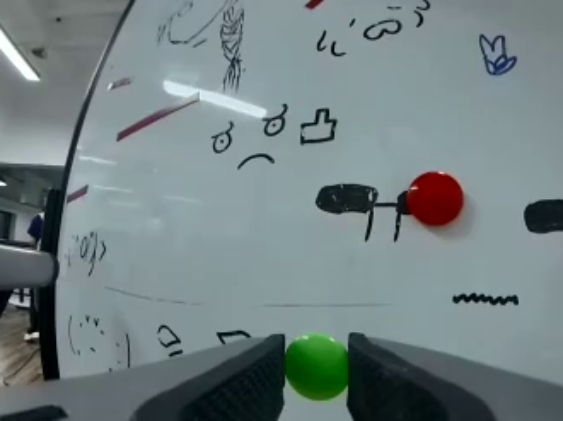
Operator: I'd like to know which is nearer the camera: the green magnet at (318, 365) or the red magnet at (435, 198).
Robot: The green magnet.
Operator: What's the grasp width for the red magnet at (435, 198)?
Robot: 3 cm.
